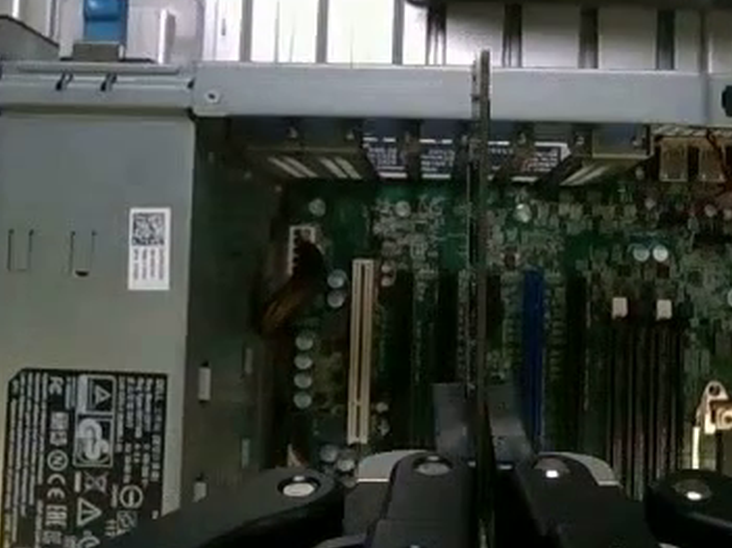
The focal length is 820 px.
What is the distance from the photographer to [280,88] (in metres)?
0.250

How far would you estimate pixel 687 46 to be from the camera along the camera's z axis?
0.408 metres

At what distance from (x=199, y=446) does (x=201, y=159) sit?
9.5 cm

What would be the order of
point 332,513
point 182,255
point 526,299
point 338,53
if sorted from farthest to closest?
point 338,53 → point 526,299 → point 182,255 → point 332,513

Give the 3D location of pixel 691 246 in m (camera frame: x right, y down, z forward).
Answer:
(0.158, -0.013, 0.390)

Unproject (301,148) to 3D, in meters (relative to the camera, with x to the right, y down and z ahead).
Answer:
(-0.023, -0.045, 0.296)

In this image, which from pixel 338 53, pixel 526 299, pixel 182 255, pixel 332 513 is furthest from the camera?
pixel 338 53

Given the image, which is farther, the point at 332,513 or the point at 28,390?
the point at 28,390

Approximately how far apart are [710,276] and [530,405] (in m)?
0.108

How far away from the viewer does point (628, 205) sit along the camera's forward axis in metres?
0.392

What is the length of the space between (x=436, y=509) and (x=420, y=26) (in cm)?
34.7

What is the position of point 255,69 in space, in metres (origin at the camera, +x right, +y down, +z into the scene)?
(-0.034, -0.063, 0.251)

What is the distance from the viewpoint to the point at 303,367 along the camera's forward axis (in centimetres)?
39.7

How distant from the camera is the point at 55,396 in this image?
0.260 meters

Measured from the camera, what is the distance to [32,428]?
260mm

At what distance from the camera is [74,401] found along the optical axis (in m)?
0.260

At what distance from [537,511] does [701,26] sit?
0.373 meters

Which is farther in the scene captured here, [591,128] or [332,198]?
[332,198]

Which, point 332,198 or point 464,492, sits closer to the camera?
point 464,492

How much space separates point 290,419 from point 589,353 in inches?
5.76

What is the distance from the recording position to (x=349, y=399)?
39.9 centimetres

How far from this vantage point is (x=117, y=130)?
10.16 inches

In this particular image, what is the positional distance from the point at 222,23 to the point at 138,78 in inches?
7.09
